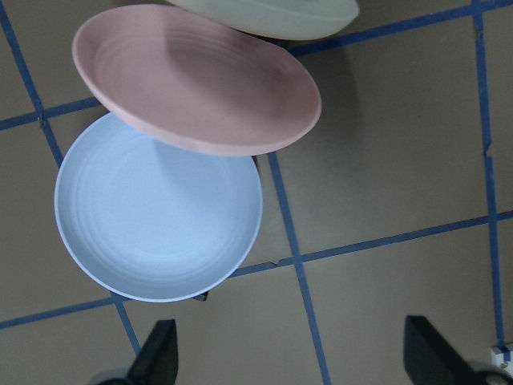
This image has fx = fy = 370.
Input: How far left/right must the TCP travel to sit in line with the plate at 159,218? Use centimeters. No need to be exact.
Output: Should be 13 cm left.
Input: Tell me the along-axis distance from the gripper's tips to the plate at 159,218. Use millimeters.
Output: About 256 mm along the axis.
